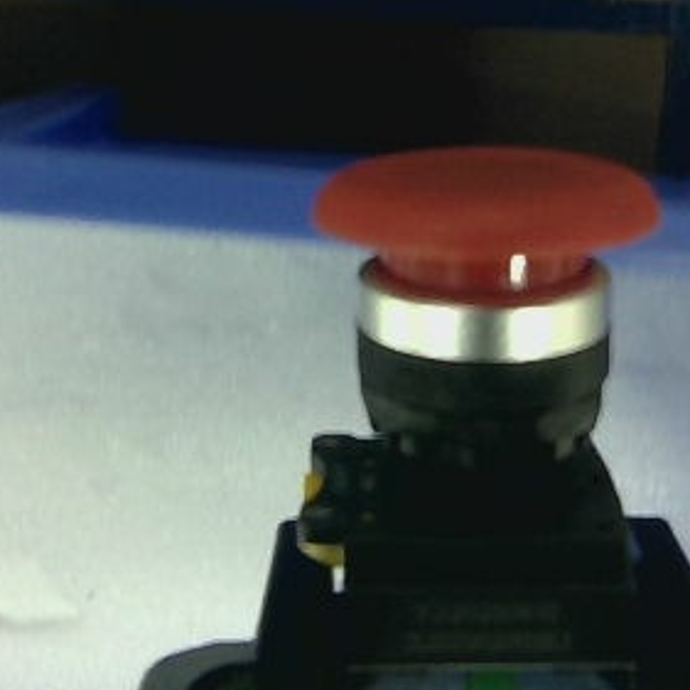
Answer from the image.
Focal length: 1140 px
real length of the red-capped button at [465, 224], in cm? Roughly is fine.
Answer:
4
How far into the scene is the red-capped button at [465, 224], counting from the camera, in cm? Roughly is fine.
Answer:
12
